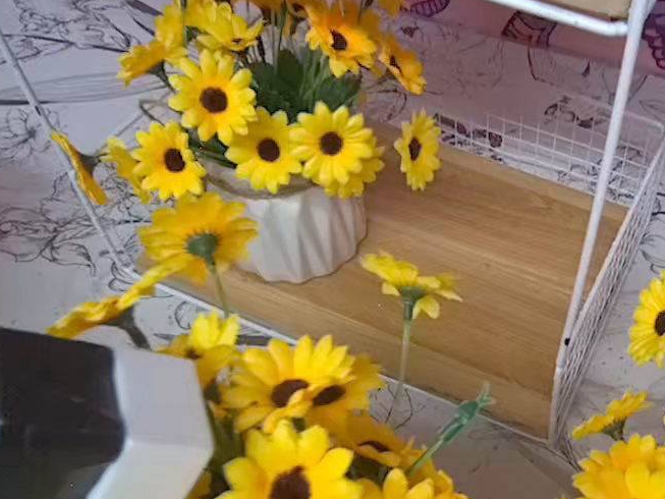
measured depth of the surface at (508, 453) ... 37.8 centimetres
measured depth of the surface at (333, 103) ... 42.7 centimetres
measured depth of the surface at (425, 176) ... 38.0 centimetres
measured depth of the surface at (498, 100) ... 59.4 centimetres
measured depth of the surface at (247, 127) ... 38.1 centimetres
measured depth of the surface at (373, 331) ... 44.1 centimetres
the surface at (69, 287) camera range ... 51.9 centimetres
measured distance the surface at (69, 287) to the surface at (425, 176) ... 25.8 centimetres
